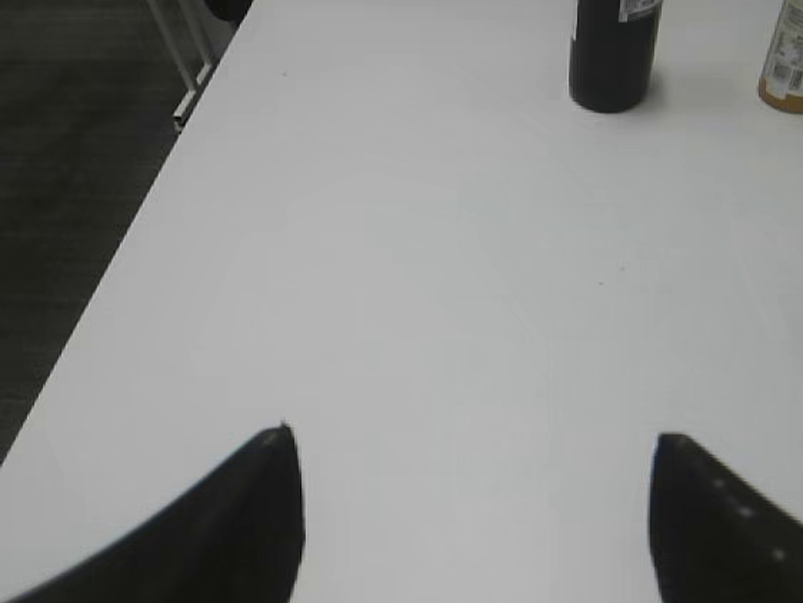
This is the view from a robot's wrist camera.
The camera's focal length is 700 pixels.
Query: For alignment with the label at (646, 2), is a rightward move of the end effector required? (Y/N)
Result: Y
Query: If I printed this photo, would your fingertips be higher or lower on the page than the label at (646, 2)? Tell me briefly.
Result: In the photo, the fingertips appear lower than the label at (646, 2).
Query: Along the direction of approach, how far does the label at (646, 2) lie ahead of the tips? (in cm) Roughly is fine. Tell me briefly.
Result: 40 cm more.
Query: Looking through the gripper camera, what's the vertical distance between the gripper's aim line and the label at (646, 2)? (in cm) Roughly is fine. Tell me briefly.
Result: 9 cm up in the wrist view.
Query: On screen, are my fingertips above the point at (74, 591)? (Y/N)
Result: Y.
